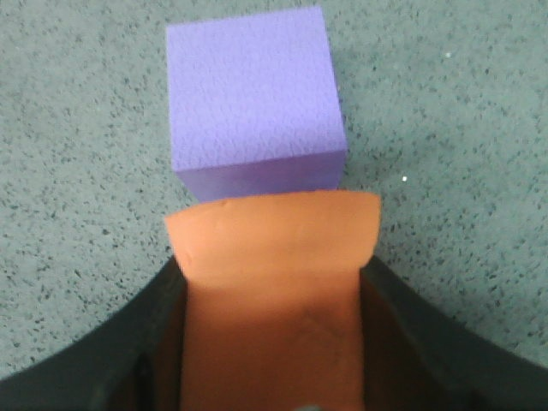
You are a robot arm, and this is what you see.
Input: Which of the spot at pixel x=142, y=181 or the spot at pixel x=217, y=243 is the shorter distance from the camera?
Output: The spot at pixel x=217, y=243
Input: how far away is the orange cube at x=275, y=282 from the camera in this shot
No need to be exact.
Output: 10 cm
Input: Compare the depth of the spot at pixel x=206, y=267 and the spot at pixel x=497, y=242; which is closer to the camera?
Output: The spot at pixel x=206, y=267
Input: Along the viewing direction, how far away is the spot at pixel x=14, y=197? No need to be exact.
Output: 21 cm
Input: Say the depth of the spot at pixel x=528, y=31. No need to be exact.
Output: 22 cm
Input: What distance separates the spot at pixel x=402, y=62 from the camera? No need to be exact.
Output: 22 cm
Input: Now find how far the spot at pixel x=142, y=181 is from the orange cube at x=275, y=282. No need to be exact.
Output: 12 cm
